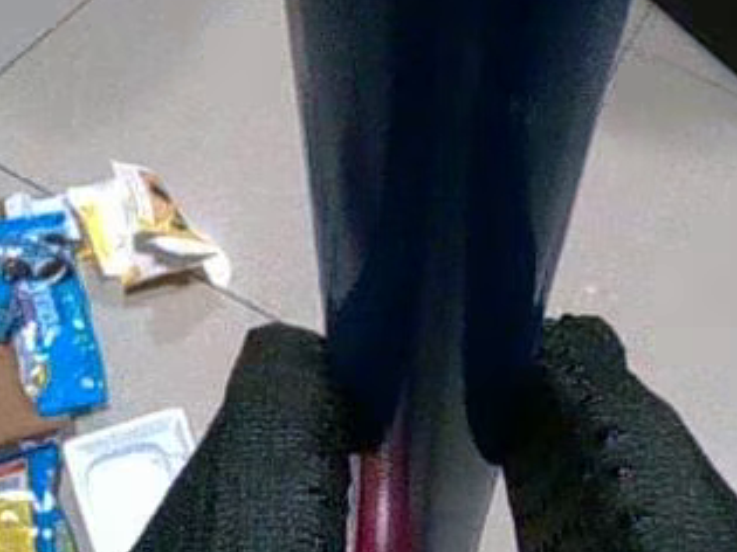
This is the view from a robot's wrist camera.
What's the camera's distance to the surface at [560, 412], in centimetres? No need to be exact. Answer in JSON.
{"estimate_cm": 9}
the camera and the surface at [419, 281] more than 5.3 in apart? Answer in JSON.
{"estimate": false}
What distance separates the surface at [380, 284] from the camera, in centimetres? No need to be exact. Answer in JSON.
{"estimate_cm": 8}
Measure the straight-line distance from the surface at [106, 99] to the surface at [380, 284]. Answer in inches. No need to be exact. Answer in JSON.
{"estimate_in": 37}
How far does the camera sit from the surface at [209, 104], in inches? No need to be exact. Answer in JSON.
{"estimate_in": 39}
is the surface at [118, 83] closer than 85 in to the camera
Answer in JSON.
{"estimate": true}
